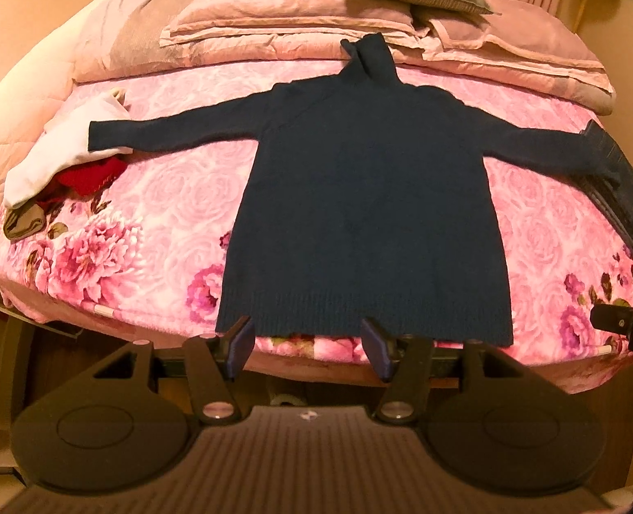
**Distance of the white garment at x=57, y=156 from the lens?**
0.464 meters

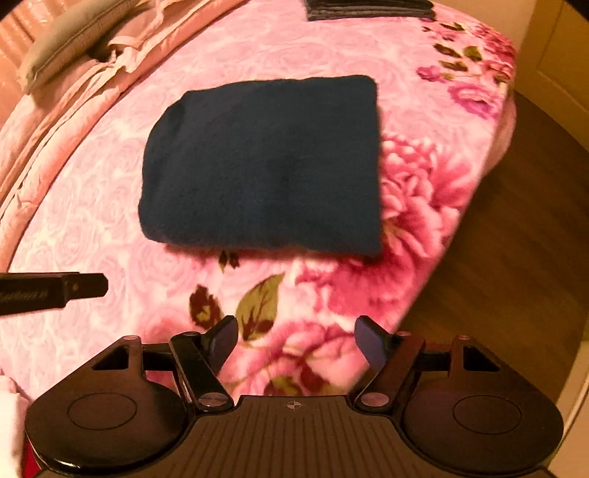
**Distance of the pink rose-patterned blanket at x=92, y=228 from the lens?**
0.409 meters

